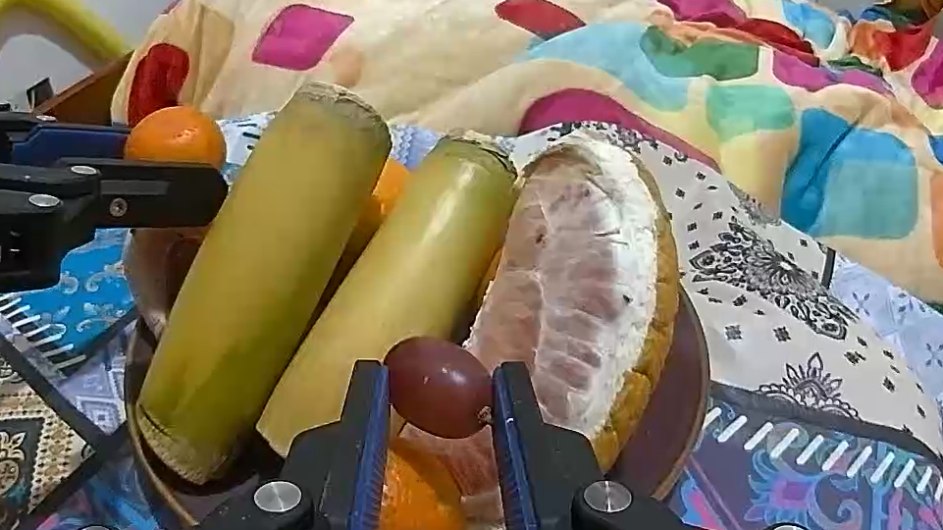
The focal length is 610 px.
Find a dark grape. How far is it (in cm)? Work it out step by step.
Location: (442, 389)
Endpoints: (437, 339), (437, 435)
Size in pixels = 435 − 339 = 96 px
Physical size ≈ 2.0 cm
Depth = focal length × physical size / size in pixels = 610 × 2.0 / 96 = 12.7 cm
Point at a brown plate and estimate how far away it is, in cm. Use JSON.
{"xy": [659, 446], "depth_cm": 15.7}
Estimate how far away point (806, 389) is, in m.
0.18
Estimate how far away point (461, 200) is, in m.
0.17
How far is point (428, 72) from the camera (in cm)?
49.1
